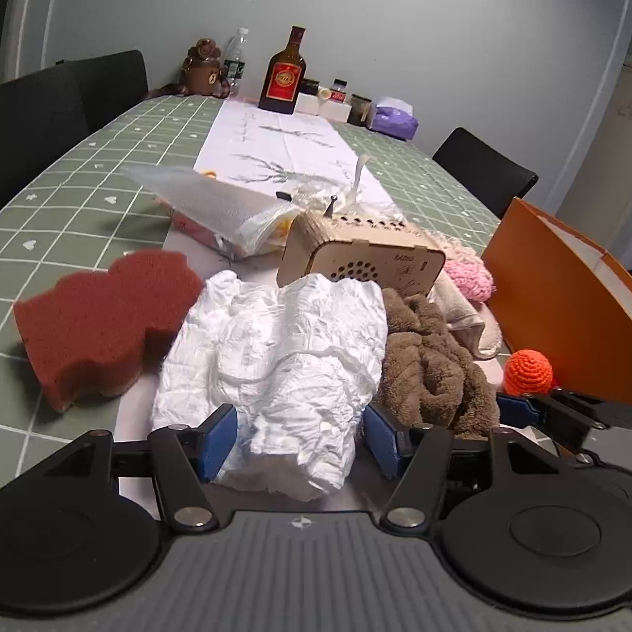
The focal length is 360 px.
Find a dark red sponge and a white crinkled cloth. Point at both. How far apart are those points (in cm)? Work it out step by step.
Dark red sponge: pixel (89, 334), depth ≈ 16.4 cm
White crinkled cloth: pixel (294, 354), depth ≈ 15.0 cm
Gap across the image ≈ 10.6 cm
Depth gap = 16.4 - 15.0 = 1.4 cm
Distance = √(gap across the image² + depth gap²) = √(10.6² + 1.4²) = 10.7 cm
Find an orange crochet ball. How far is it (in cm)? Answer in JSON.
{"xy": [527, 369], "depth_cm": 23.5}
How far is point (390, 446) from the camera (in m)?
0.108
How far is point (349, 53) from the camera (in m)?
0.877
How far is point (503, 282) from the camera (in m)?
0.337
